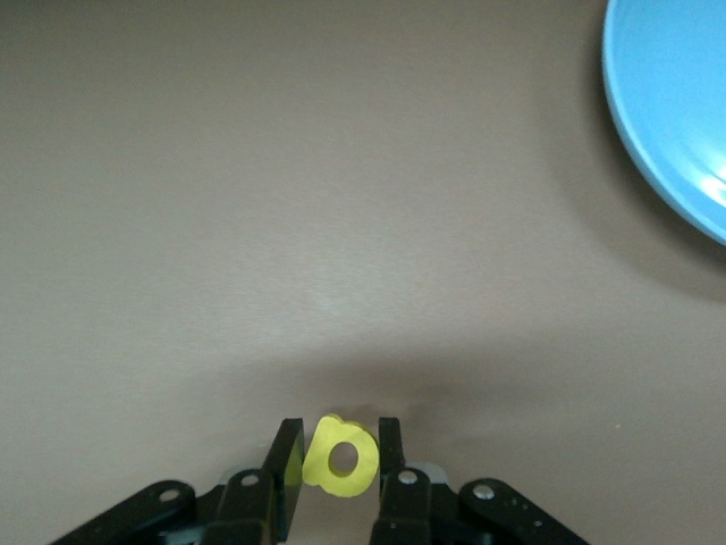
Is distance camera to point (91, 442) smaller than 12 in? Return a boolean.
True

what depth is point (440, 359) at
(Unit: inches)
8 in.

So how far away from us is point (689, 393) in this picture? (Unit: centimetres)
20 cm.

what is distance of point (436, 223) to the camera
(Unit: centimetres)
21 cm.

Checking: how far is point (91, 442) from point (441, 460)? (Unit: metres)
0.16 m.

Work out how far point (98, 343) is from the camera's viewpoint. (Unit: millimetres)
199 mm.

